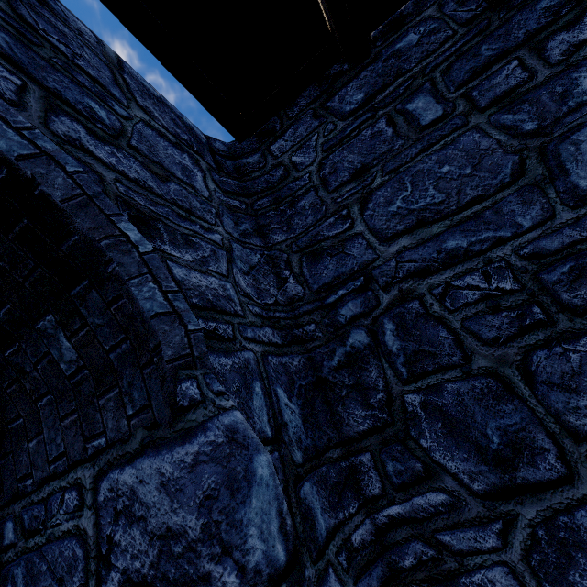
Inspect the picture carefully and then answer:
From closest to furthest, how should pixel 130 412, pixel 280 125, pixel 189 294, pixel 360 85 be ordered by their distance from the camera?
1. pixel 130 412
2. pixel 189 294
3. pixel 360 85
4. pixel 280 125

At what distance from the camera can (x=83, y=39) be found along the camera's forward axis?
2.27m

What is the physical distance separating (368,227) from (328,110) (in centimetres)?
152

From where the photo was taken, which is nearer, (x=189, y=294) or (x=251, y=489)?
(x=251, y=489)

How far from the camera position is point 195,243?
2184mm

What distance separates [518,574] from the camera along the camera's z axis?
1798 millimetres

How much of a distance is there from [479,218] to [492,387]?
1273 millimetres

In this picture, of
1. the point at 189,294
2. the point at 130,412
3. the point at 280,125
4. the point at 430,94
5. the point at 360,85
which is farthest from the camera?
the point at 280,125

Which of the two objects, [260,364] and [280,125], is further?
[280,125]

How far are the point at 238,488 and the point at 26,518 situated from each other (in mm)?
1395

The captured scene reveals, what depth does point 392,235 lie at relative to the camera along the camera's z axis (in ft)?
8.57

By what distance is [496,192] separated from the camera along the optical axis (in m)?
2.29

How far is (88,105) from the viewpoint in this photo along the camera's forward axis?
1917 millimetres

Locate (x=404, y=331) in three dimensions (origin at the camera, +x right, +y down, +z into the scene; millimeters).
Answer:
(903, 311, 2398)

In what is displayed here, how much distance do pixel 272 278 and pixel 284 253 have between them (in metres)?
0.33

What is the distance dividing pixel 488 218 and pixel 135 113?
294 cm

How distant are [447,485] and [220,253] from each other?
240 centimetres

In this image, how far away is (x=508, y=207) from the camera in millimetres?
2229

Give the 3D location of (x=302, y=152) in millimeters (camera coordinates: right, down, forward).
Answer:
(98, -1581, 3295)

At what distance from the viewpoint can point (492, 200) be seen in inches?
90.3

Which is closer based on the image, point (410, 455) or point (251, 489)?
point (251, 489)

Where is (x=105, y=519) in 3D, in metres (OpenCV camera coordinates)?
(-0.83, 1.00, 1.30)

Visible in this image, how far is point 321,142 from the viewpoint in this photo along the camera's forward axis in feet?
10.5
